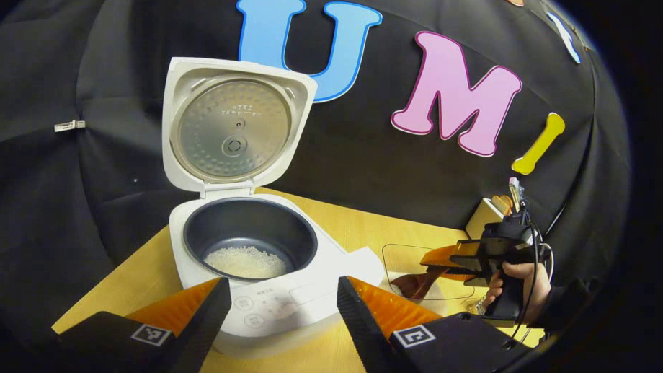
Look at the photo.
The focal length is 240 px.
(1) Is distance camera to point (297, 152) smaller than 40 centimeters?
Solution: no
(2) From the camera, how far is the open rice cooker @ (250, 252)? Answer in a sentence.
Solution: The open rice cooker @ (250, 252) is at a depth of 40.3 centimeters.
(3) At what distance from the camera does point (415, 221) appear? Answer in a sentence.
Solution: The distance between the lens and point (415, 221) is 76.0 centimeters.
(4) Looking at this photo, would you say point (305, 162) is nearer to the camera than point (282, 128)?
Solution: no
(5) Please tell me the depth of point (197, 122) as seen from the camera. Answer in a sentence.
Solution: The distance from the camera to point (197, 122) is 27.6 centimeters.
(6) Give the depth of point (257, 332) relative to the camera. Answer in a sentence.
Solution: Point (257, 332) is at a depth of 14.8 centimeters.
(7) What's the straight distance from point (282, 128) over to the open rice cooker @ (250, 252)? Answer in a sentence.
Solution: The open rice cooker @ (250, 252) lies at a distance from point (282, 128) of about 26.8 centimeters.
